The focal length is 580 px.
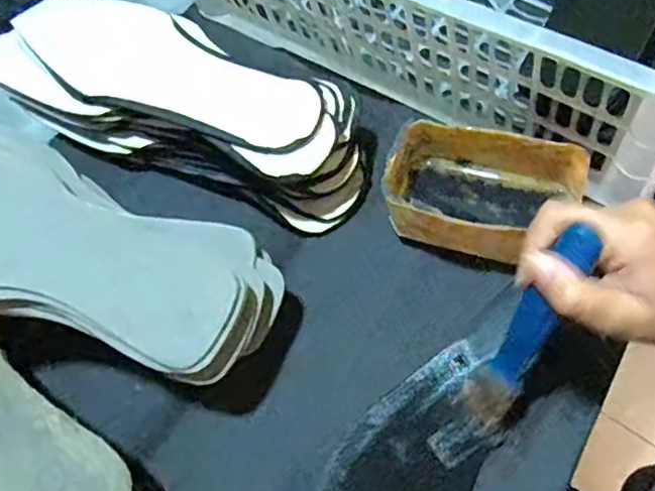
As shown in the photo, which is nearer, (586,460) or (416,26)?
(416,26)

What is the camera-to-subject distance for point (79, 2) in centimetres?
49.1

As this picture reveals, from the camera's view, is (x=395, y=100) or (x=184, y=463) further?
(x=395, y=100)

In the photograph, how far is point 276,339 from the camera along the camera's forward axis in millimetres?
413

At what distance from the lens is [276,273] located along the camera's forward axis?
374 mm

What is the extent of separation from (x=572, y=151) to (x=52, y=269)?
31.8cm

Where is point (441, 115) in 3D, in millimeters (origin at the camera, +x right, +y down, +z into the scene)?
(92, -105, 444)

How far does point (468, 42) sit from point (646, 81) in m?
0.12

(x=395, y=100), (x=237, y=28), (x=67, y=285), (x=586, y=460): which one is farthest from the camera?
(x=586, y=460)

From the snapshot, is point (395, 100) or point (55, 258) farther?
point (395, 100)

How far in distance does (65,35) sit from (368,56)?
9.46 inches

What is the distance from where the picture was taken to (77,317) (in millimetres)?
356

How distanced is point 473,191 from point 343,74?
159 millimetres

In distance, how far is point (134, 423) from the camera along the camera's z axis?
41.3 centimetres

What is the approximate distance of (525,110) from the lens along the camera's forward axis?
37.3cm

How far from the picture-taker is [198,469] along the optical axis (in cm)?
38.4

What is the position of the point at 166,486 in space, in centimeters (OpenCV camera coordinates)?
(-8.9, 13.7, 38.8)

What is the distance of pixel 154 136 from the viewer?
17.34 inches

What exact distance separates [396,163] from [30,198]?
22.0 centimetres

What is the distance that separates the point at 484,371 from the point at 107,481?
0.673ft

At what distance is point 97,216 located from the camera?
1.284 ft

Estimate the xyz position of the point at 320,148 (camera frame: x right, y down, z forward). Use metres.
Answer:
(-0.003, -0.065, 0.378)

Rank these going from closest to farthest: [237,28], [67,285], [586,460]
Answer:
[67,285], [237,28], [586,460]
